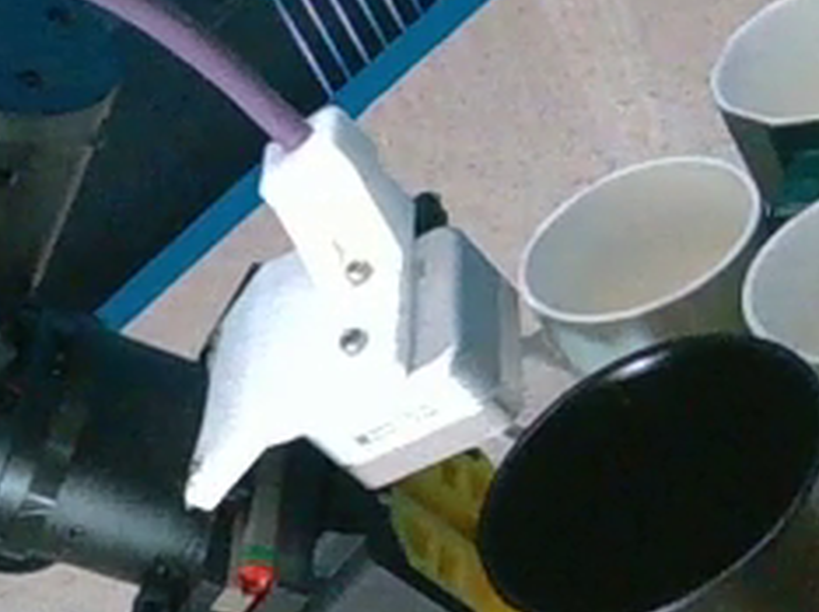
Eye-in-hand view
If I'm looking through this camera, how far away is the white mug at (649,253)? 18.2 in
